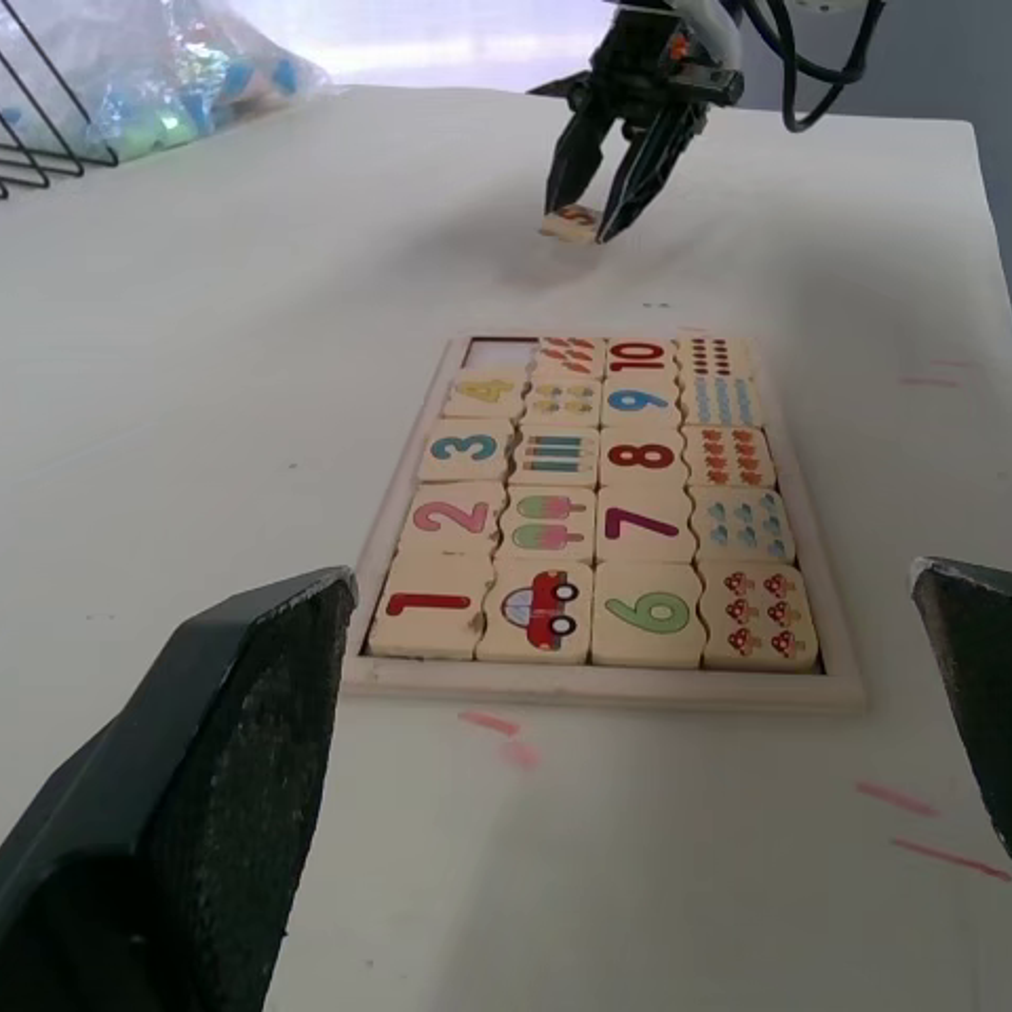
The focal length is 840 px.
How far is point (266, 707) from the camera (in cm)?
7.3
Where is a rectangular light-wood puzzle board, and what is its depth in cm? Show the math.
Pixel: (593, 536)
Edges: (382, 508), (816, 524)
Apparent size = √((816 - 382)² + (524 - 508)²) = 434 px
Actual size ≈ 13.0 cm
Depth = focal length × actual size / apparent size = 840 × 13.0 / 434 = 25.2 cm
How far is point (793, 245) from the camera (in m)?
0.45
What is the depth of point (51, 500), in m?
0.26
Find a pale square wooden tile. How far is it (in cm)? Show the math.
Pixel: (429, 612)
Edges: (377, 603), (481, 608)
Apparent size = √((481 - 377)² + (608 - 603)²) = 104 px
Actual size ≈ 2.7 cm
Depth = focal length × actual size / apparent size = 840 × 2.7 / 104 = 21.8 cm
